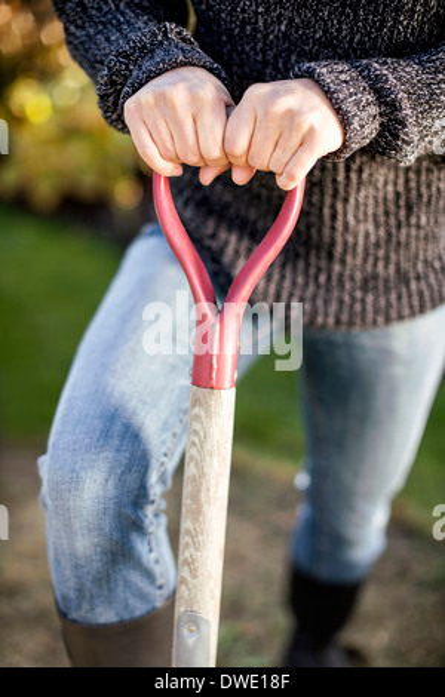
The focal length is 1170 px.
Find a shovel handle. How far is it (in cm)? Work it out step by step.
Position in the image: (211, 427)
Edge pixels: (166, 183), (193, 663)
Size in pixels = √((193 − 166)² + (663 − 183)²) = 481 px
True size ≈ 40.9 cm
Distance = focal length × true size ÷ size in pixels = 1170 × 40.9 ÷ 481 = 99.5 cm
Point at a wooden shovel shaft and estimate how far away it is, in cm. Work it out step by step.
Position in the image: (203, 525)
Edge pixels: (195, 665), (212, 392)
Size in pixels = √((212 − 195)² + (665 − 392)²) = 274 px
True size ≈ 23.4 cm
Distance = focal length × true size ÷ size in pixels = 1170 × 23.4 ÷ 274 = 99.9 cm
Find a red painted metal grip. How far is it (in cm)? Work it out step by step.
Position in the image: (238, 292)
Edge pixels: (166, 178), (217, 389)
Size in pixels = √((217 − 166)² + (389 − 178)²) = 217 px
True size ≈ 18.1 cm
Distance = focal length × true size ÷ size in pixels = 1170 × 18.1 ÷ 217 = 97.6 cm
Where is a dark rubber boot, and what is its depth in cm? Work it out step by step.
Position in the image: (122, 641)
Edge pixels: (66, 647), (172, 635)
Size in pixels = √((172 − 66)² + (647 − 635)²) = 107 px
True size ≈ 9.9 cm
Distance = focal length × true size ÷ size in pixels = 1170 × 9.9 ÷ 107 = 108.3 cm
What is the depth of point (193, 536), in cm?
100.4
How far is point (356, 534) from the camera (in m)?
1.379
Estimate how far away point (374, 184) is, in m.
1.106
